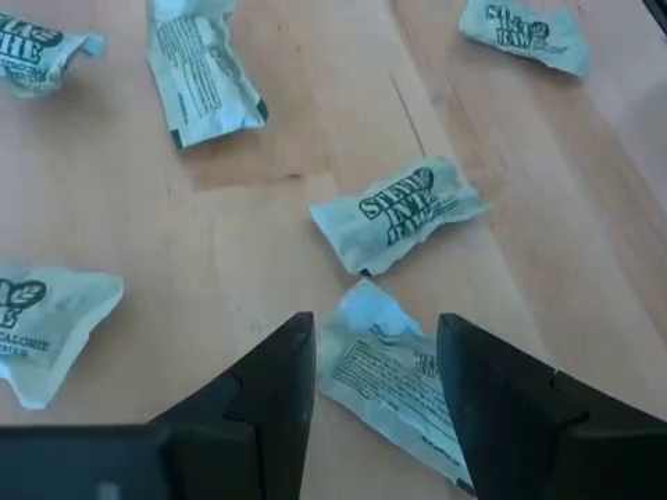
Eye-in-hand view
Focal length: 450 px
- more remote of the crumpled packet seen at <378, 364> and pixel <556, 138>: Pixel <556, 138>.
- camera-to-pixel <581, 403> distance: 0.063 m.
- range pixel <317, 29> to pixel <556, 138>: 0.098 m.
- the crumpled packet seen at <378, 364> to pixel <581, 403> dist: 0.059 m.
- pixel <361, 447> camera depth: 0.112 m.
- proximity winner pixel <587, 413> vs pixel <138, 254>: Pixel <587, 413>.
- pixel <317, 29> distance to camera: 0.164 m.
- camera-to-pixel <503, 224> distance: 0.148 m.
